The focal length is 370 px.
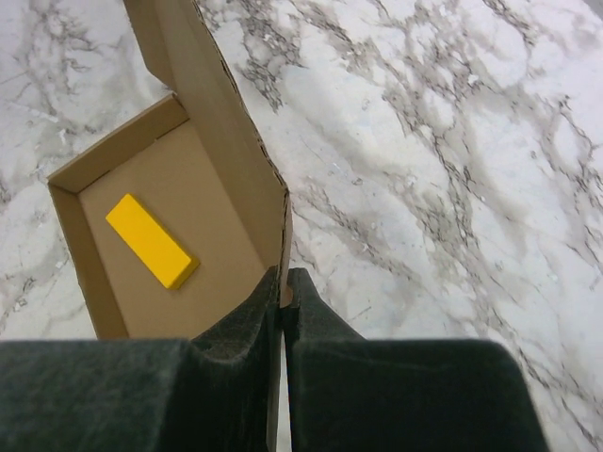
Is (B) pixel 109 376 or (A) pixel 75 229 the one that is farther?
(A) pixel 75 229

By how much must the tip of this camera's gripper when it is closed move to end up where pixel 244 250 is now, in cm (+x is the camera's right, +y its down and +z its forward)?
(-4.0, 0.0, 14.4)

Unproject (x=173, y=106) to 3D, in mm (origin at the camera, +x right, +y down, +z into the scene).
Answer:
(-110, -103, 313)

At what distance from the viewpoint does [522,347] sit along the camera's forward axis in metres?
0.269

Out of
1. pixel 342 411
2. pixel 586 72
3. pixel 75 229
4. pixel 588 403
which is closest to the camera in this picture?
pixel 342 411

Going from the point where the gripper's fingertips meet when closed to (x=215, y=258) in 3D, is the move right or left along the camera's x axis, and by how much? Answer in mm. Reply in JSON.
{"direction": "left", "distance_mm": 63}

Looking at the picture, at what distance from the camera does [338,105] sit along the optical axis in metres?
0.344

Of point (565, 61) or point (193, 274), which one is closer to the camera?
point (193, 274)

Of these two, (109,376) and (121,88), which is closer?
(109,376)

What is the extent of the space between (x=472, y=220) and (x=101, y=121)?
35.3 centimetres

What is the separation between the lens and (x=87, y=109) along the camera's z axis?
363 millimetres

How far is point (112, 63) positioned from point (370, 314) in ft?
1.169

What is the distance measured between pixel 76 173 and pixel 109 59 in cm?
14.6

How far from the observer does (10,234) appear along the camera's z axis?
1.073ft

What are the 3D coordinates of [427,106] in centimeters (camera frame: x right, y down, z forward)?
(11.3, -11.0, 33.7)

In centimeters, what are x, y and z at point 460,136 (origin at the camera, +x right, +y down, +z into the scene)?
(13.9, -8.1, 32.6)

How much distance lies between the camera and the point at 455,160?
31.9 centimetres

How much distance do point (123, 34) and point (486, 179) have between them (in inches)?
15.44

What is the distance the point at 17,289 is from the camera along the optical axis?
12.21 inches

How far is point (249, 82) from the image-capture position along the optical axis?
35.9 cm

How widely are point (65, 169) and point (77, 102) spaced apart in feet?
0.342

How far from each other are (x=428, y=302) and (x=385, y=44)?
251 millimetres

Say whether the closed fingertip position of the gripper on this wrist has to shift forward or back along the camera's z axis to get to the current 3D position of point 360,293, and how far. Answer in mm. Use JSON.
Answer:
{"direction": "forward", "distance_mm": 140}

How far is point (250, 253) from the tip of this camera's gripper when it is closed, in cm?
14.7

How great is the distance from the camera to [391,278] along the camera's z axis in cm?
29.1

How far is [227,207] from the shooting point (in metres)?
0.304

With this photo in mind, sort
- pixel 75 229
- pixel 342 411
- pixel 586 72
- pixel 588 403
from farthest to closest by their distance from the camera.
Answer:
pixel 586 72, pixel 75 229, pixel 588 403, pixel 342 411
